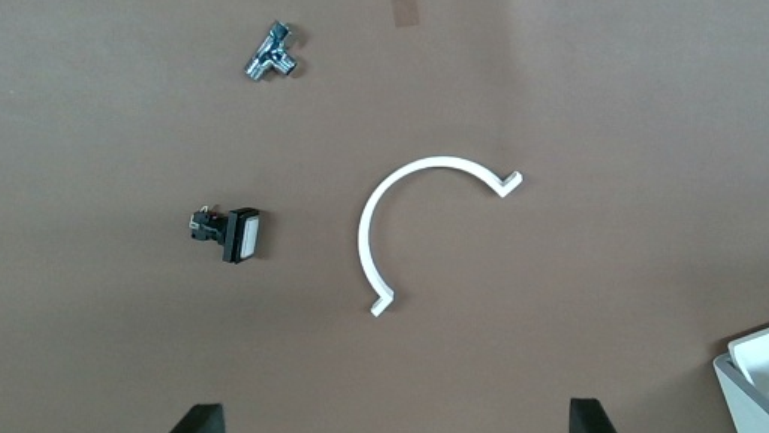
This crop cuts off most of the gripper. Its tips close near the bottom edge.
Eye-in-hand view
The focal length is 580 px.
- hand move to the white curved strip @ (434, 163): Right: 0.7 cm, up: 5.5 cm and forward: 41.1 cm
